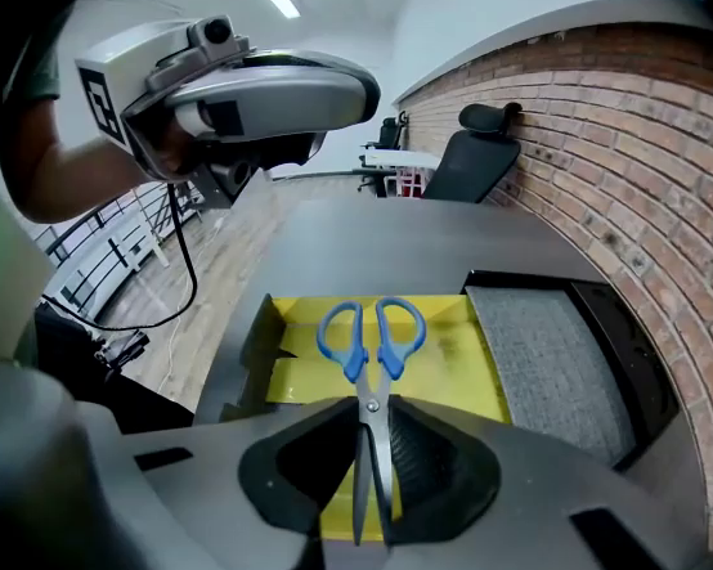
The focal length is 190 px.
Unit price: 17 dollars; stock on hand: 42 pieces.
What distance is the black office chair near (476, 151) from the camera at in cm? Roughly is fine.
Roughly 64 cm.

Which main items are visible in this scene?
Scissors, yellow box, grey mat, table, chairs, brick wall, handheld device

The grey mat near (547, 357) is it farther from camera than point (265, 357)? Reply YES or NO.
NO.

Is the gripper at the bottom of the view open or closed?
Closed on an object

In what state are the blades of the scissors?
The blades are slightly open.

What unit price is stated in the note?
The stated unit price is 17 dollars.

